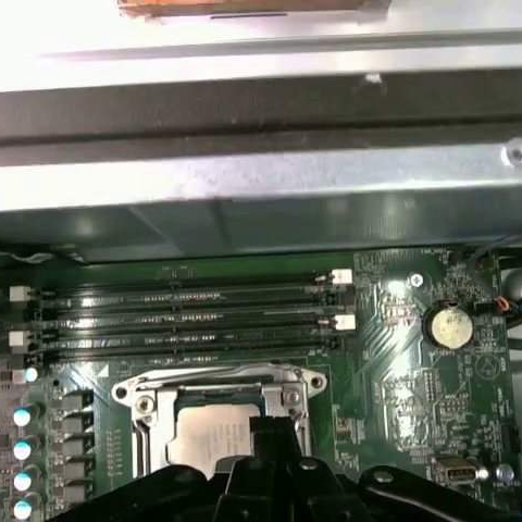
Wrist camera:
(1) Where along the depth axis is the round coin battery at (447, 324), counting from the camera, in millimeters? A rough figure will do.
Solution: 206 mm
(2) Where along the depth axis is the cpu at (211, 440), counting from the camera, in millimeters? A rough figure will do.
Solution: 198 mm
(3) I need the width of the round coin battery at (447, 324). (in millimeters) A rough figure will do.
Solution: 24 mm
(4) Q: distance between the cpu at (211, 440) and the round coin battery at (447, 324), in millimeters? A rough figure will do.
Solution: 124 mm
